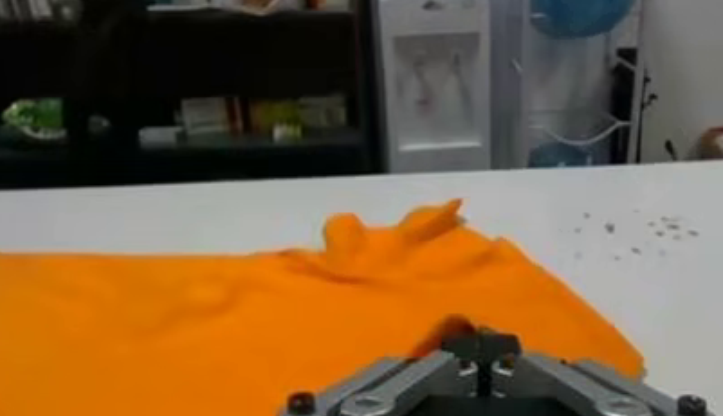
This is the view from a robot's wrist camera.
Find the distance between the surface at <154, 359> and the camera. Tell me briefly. Somewhere near 402 mm.
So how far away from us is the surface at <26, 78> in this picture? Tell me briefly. It's about 2044 mm away.
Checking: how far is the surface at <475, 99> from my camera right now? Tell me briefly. About 1661 mm.
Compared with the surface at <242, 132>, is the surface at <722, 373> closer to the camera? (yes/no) Yes.
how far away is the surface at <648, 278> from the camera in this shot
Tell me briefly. The surface at <648, 278> sits about 422 mm away.
